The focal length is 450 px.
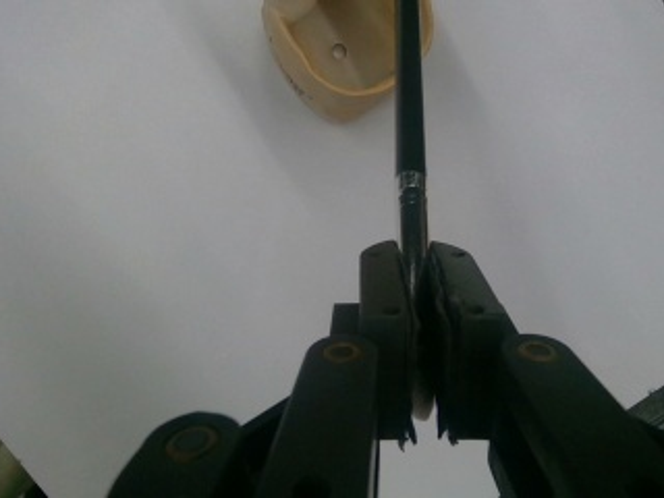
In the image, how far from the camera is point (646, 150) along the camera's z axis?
0.957 ft

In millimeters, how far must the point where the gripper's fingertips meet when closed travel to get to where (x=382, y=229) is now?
180

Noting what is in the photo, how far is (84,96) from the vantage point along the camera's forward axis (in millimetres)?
270

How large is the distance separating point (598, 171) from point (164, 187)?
28.2cm

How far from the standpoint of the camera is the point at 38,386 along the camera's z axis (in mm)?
289

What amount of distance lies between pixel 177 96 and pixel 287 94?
64 millimetres

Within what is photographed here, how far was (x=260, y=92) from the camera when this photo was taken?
27.5cm

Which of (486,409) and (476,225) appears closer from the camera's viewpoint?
(486,409)

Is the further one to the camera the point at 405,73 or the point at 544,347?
the point at 405,73

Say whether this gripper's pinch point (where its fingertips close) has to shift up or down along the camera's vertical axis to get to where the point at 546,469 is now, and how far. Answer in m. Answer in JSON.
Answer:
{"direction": "down", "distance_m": 0.020}

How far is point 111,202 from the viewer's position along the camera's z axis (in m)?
0.278

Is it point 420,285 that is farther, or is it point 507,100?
point 507,100

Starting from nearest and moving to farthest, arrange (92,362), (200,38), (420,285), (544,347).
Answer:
(544,347), (420,285), (200,38), (92,362)

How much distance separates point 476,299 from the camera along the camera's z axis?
0.257ft

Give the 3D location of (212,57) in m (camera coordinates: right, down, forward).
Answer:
(-0.069, -0.113, 0.271)

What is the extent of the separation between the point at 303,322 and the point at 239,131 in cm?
12.5

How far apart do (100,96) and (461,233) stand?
0.762 ft

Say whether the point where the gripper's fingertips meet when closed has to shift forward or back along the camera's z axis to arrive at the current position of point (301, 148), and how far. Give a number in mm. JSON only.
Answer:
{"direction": "forward", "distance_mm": 169}

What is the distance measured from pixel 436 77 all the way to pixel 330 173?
9.0 centimetres

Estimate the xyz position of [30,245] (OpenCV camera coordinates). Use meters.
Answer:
(-0.175, -0.002, 0.279)

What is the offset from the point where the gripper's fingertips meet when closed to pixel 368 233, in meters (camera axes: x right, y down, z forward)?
(0.005, -0.016, 0.178)

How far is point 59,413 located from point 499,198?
0.309 meters

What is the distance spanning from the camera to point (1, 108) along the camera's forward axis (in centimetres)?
26.9

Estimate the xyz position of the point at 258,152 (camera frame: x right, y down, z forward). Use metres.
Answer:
(-0.044, -0.059, 0.279)

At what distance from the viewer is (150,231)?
28.2 cm

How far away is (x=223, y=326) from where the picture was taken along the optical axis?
0.292m

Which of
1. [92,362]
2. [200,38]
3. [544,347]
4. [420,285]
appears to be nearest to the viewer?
[544,347]
